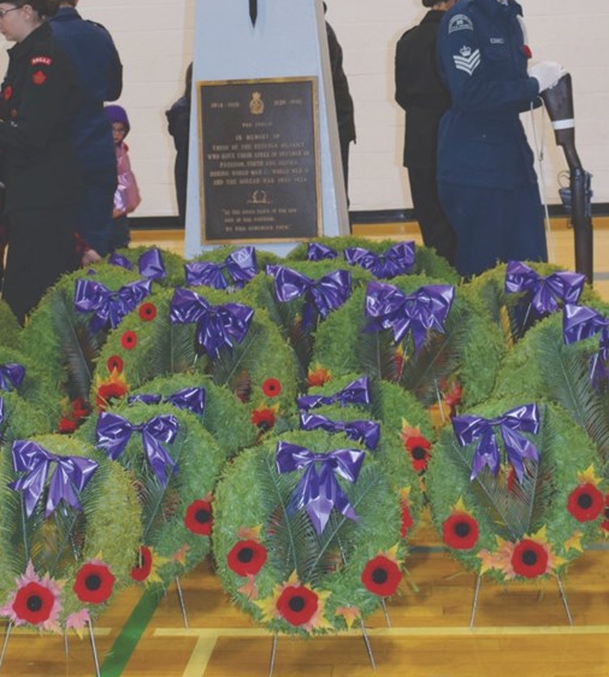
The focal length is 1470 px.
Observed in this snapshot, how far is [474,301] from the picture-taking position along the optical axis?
374cm

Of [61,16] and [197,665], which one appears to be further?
[61,16]

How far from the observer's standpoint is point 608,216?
1004cm

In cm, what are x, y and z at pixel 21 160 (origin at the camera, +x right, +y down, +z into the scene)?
(-83, -52, 428)

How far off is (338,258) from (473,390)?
82 centimetres

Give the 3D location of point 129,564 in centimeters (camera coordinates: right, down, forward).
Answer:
(-32, 41, 270)

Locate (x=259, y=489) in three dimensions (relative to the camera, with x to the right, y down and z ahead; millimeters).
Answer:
(-79, 263, 2606)

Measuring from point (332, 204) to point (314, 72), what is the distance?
0.46 meters

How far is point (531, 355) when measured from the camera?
3.20 meters

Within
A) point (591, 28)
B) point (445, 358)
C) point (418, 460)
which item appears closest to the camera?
point (418, 460)

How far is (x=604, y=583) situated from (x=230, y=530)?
0.86 m

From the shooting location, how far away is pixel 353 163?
10245 millimetres

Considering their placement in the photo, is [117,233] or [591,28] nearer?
[117,233]

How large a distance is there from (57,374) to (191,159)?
1424 millimetres

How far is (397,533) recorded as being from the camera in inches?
104

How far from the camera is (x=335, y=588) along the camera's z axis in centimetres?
260

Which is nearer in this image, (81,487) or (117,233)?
(81,487)

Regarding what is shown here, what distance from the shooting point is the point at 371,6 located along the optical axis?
9.92 metres

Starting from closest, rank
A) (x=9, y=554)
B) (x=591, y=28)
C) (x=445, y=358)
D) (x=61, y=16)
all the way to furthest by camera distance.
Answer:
(x=9, y=554) < (x=445, y=358) < (x=61, y=16) < (x=591, y=28)

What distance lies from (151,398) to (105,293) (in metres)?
0.90

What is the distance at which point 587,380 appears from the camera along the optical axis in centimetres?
318

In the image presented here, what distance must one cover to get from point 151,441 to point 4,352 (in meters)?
0.90

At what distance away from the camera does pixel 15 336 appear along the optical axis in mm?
4109
